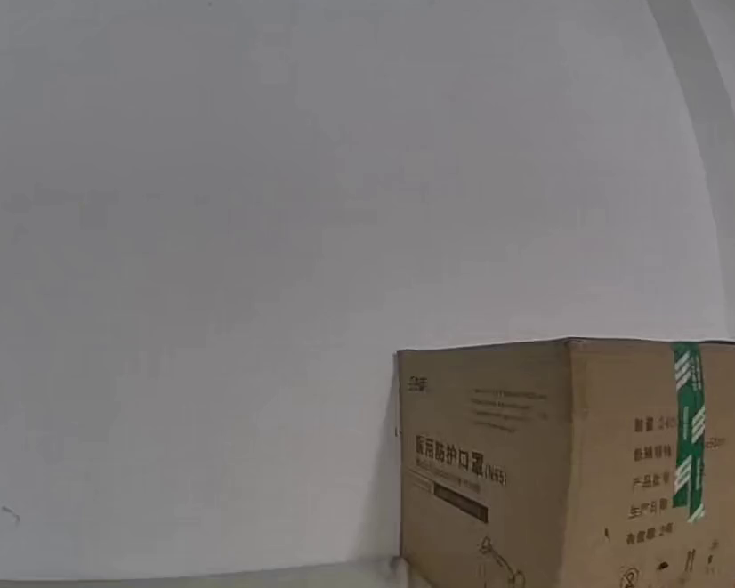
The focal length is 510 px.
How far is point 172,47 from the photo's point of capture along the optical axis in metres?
1.15

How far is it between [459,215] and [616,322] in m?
0.60

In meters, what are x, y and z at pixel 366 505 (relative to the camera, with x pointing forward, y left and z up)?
(1.129, -0.011, -0.494)

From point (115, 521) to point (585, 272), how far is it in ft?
4.66

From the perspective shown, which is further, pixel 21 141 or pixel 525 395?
pixel 21 141

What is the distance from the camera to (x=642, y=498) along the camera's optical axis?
65.5cm

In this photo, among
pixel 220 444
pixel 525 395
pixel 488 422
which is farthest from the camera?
pixel 220 444

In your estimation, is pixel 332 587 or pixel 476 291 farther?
pixel 476 291

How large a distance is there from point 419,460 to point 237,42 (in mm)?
1112

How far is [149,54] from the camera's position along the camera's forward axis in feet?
3.70

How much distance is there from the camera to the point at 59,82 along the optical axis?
104.0 centimetres

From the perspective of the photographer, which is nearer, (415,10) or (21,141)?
(21,141)

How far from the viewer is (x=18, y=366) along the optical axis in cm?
90.8

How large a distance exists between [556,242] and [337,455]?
33.70 inches

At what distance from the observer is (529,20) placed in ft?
5.05

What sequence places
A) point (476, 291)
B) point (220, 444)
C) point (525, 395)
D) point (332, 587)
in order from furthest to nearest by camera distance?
point (476, 291) → point (220, 444) → point (332, 587) → point (525, 395)

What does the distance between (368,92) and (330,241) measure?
1.413ft

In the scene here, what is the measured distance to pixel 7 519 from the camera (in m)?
0.83

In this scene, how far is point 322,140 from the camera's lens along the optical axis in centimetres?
122.9

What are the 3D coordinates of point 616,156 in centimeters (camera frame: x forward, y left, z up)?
(155.8, -82.8, 47.7)

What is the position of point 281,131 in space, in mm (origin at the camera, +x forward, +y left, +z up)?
(1200, 190, 401)

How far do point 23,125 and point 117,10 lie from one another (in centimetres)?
40.9

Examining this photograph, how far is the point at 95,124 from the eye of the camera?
1055 mm
